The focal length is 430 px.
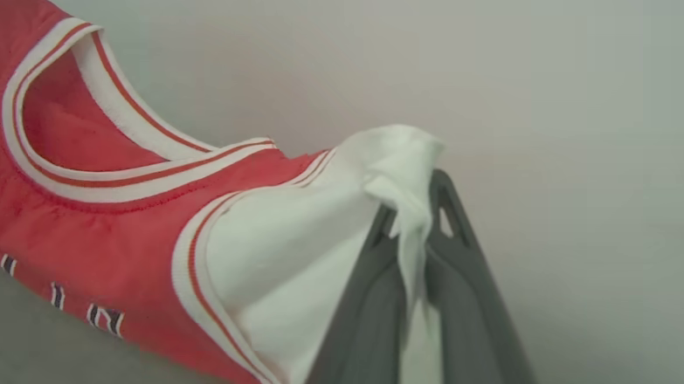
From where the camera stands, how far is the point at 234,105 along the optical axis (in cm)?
50.5

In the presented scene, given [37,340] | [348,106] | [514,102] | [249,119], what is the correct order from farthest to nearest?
[249,119] > [348,106] > [514,102] > [37,340]

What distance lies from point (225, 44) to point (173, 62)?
9.2 cm

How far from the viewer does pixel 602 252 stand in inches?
14.45

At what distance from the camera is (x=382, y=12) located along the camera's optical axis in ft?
1.150

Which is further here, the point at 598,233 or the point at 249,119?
the point at 249,119

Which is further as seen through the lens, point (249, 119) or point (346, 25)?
point (249, 119)

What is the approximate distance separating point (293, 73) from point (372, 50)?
0.098 m

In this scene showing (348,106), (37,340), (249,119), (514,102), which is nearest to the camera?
(37,340)

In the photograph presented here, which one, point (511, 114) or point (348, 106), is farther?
point (348, 106)

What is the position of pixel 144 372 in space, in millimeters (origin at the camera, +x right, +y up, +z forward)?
(-110, -101, 267)

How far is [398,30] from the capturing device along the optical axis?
0.353 m

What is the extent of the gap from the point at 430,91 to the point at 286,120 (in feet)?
0.575

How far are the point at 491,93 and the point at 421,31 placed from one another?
3.11 inches

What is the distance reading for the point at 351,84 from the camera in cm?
40.8

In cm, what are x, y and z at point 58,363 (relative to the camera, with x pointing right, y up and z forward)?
(-15.6, -9.5, 26.8)

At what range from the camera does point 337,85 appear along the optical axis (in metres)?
0.417

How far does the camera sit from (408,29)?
347mm

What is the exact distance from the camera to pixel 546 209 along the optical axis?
0.374 m

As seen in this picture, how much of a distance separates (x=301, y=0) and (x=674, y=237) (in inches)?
15.47

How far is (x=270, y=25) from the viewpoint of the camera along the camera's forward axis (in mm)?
418

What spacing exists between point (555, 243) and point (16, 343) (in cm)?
40.5

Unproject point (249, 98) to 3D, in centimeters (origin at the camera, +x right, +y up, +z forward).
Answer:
(-10.0, 10.5, 48.8)
